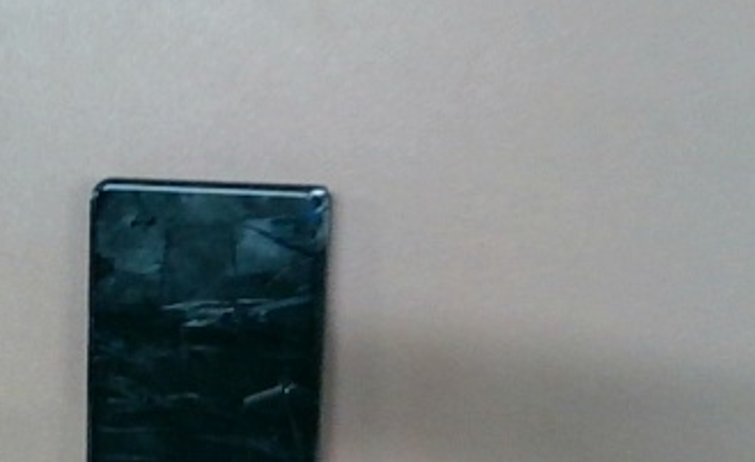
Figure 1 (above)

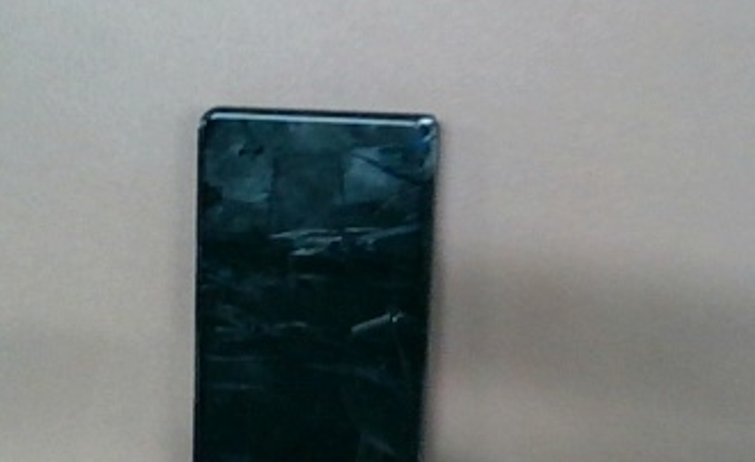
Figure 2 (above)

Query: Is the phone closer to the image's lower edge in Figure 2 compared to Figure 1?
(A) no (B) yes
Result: (A)
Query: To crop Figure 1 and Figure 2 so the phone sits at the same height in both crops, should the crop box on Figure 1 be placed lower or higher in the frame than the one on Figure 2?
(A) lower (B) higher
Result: (A)
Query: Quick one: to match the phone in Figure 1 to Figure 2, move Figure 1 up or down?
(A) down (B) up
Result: (B)
